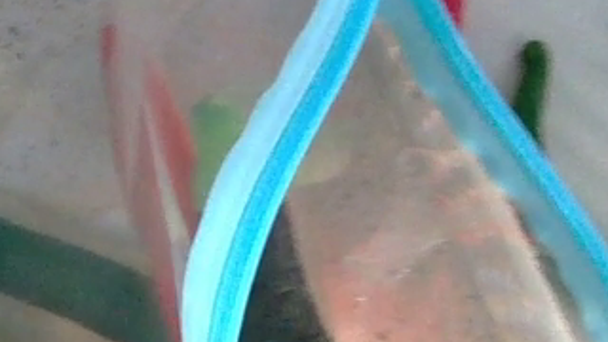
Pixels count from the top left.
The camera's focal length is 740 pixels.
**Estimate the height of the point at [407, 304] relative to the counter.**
around 0.0 centimeters

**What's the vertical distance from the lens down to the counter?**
around 30.3 centimeters

